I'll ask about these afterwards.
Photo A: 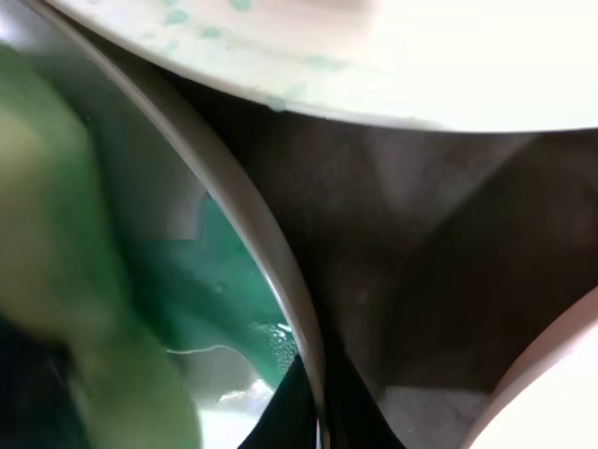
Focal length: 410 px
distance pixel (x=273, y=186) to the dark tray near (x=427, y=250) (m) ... 0.03
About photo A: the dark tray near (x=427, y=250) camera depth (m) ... 0.08
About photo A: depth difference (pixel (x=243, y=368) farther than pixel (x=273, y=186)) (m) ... 0.02
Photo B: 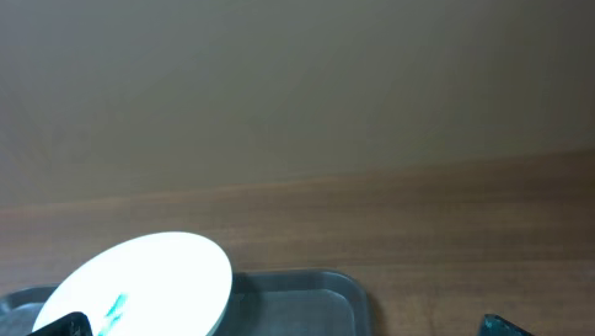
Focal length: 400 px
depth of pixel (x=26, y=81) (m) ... 0.60
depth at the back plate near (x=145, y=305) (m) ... 0.38
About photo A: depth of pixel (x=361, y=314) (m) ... 0.09
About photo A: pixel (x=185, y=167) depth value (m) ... 0.08
